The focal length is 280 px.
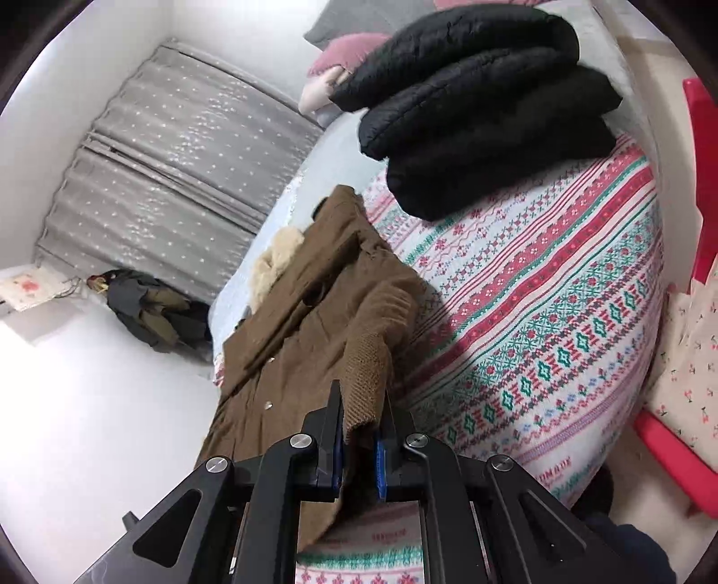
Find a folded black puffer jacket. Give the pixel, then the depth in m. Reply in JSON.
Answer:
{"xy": [480, 112], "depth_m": 0.199}

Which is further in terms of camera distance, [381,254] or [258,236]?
[258,236]

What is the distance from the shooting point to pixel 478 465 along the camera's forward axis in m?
0.069

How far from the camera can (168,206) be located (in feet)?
5.981

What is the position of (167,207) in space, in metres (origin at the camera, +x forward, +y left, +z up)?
(1.823, 1.645, 0.914)

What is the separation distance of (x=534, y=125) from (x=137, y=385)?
82.66 inches

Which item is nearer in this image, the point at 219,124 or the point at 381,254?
the point at 381,254

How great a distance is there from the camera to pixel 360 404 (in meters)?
0.091

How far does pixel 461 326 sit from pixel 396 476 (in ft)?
0.650

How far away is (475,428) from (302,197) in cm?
104.3

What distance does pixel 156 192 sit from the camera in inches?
68.11

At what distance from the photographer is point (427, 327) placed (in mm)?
274

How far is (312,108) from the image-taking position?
1.416m

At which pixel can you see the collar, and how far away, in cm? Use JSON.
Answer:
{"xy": [274, 260], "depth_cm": 72.8}

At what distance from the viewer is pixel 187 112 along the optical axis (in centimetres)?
162.1

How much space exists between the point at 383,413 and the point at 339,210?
446 millimetres

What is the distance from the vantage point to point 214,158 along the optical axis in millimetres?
1902

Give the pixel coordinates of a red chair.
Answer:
[690, 342]

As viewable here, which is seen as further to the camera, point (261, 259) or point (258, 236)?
point (258, 236)

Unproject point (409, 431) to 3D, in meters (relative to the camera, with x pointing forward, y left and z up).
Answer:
(0.084, -0.016, -0.038)

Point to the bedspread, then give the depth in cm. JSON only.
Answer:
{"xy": [537, 314], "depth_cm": 18.9}
